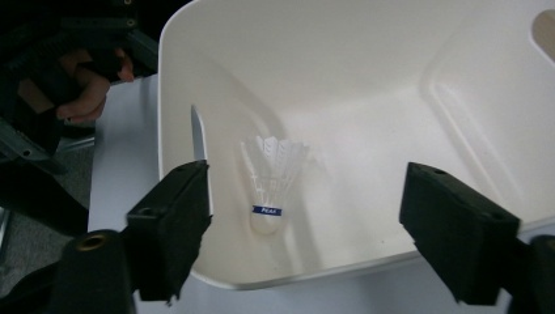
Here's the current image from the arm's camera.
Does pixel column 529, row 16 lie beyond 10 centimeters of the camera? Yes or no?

Yes

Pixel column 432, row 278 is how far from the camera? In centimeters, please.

Around 22.4 centimeters

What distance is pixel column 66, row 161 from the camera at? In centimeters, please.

Around 113.9 centimeters

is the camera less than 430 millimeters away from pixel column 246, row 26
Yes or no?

Yes

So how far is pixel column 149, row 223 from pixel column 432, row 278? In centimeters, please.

Around 23.4 centimeters

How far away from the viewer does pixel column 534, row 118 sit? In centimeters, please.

Around 21.4 centimeters

